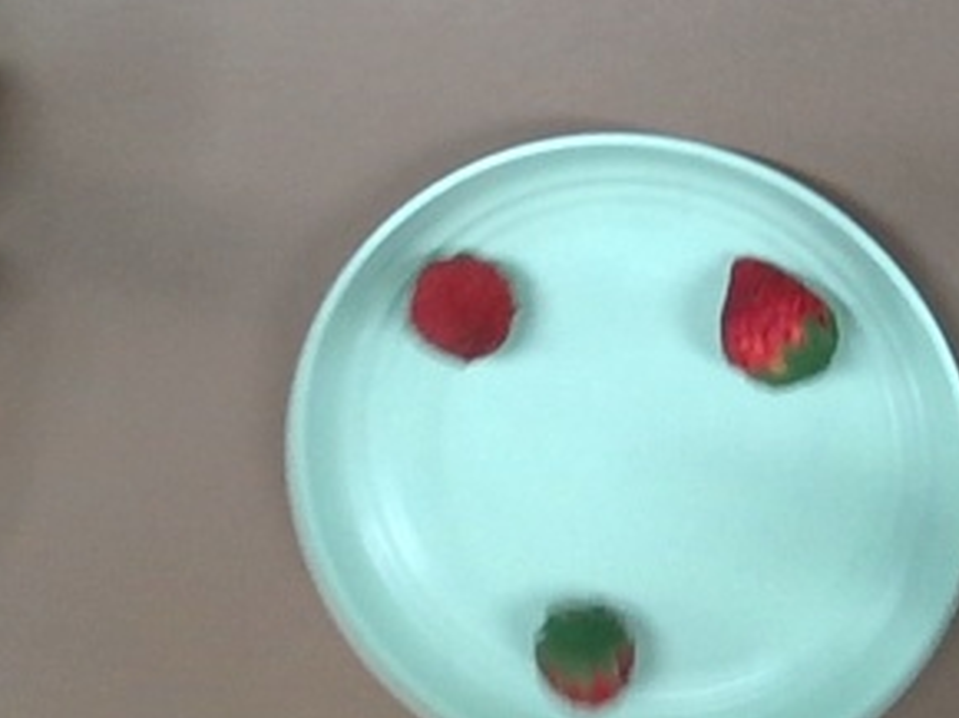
**Question:** Of the red strawberry near (772,322) and the mint-green plate near (782,534), which is physically wider?
**Answer:** mint-green plate

**Question:** In image coordinates, must the mint-green plate near (782,534) move up or down to reach the red strawberry near (772,322)?
**Answer:** up

